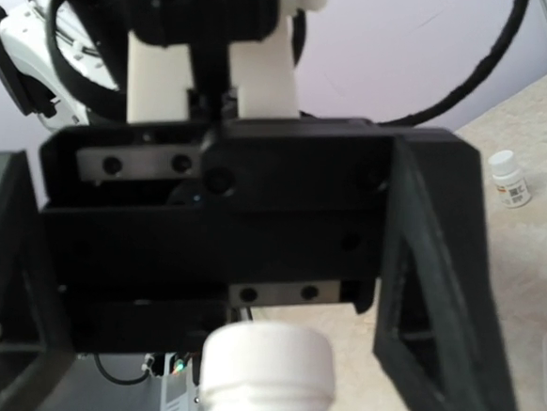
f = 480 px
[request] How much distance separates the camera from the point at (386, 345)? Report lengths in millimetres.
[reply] About 125 mm.
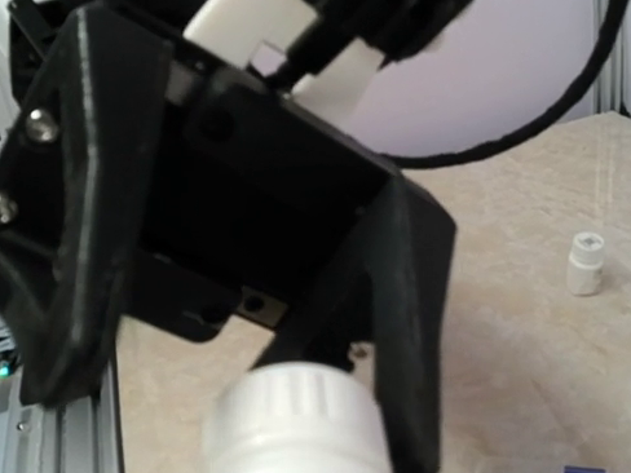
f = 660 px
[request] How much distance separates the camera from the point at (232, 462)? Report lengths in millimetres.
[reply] About 90 mm.
